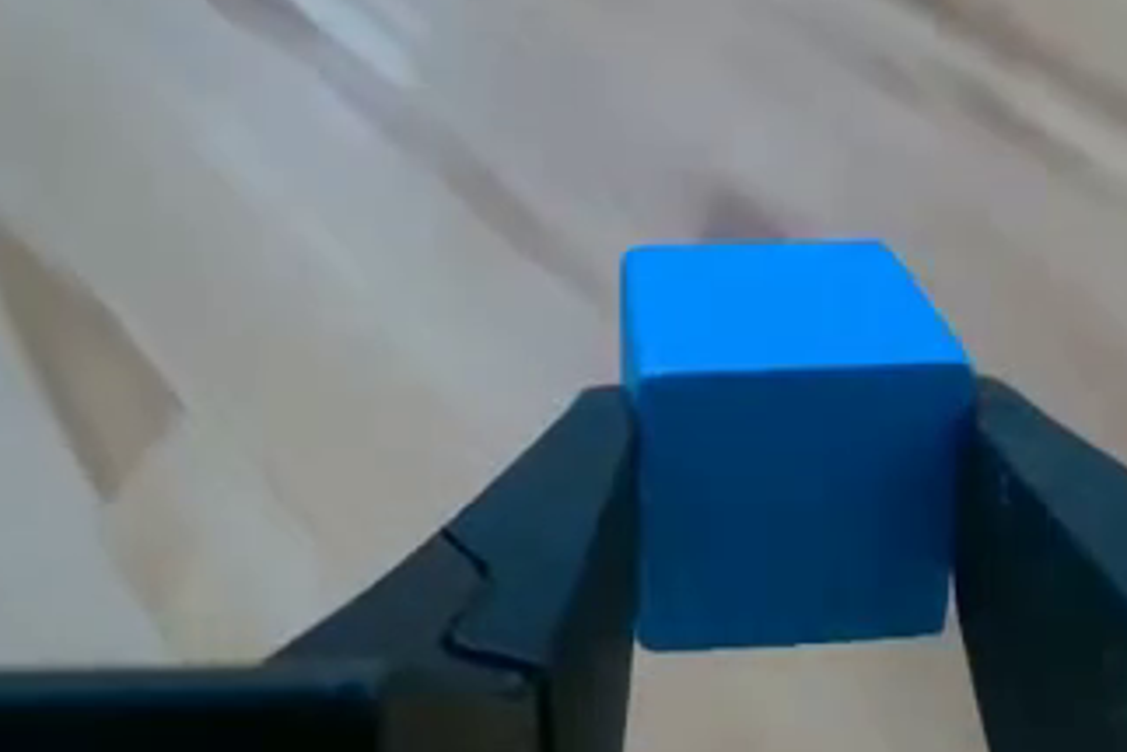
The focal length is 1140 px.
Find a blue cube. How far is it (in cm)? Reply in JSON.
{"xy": [789, 431], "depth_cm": 9.9}
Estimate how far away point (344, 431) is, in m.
0.26
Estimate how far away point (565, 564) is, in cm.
7.1
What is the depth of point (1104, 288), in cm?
22.1
